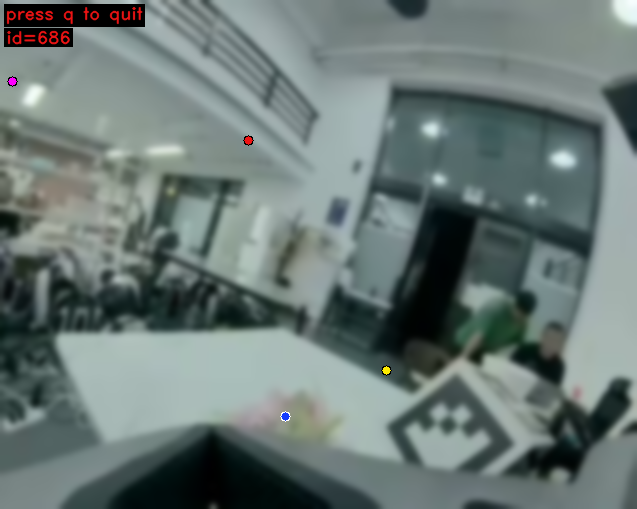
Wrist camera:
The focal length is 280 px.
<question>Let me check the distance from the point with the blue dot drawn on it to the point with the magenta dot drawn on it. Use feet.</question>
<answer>approx. 16.3 feet</answer>
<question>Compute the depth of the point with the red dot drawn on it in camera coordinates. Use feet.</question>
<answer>approx. 12.2 feet</answer>
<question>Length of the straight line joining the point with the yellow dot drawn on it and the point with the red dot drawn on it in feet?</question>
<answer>approx. 11.7 feet</answer>
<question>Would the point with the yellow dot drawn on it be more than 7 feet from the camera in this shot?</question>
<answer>yes</answer>
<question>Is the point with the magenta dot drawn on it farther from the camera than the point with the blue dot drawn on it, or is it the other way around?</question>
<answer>the point with the magenta dot drawn on it</answer>
